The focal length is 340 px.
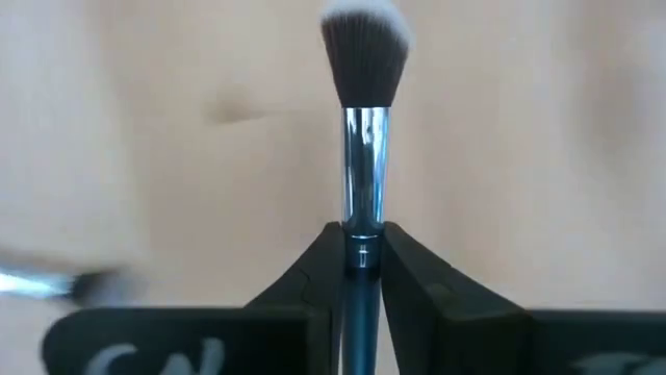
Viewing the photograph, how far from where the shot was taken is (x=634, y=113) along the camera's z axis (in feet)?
0.625

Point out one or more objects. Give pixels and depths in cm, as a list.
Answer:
- makeup brush (363, 125): 8.0 cm
- chrome ferrule (363, 213): 8.5 cm

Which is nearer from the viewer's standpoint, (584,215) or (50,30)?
(50,30)

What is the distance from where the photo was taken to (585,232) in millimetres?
189

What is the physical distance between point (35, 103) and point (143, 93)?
0.156ft

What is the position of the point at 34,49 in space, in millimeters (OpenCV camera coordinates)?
(-137, -63, 154)

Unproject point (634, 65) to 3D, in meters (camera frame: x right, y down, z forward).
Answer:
(0.170, -0.068, 0.189)

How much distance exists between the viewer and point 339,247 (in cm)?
8.5

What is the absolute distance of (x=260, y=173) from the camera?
16.8 centimetres

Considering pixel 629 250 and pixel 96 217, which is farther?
pixel 629 250

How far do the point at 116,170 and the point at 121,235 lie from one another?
31 millimetres

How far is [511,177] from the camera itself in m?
0.183

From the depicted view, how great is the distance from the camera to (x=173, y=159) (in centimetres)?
16.3

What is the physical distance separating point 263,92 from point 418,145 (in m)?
0.083

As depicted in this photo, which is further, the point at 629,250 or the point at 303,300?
the point at 629,250

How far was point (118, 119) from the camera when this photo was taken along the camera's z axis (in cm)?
15.9

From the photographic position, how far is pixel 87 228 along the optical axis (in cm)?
15.9

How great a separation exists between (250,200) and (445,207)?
0.101 meters
